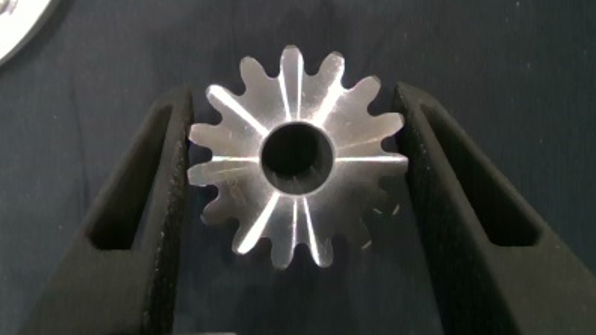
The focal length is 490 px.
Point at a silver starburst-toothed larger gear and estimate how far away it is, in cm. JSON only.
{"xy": [321, 161], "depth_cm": 11.5}
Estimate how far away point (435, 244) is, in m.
0.094
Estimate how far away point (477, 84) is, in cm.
14.6
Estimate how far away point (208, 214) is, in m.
0.107
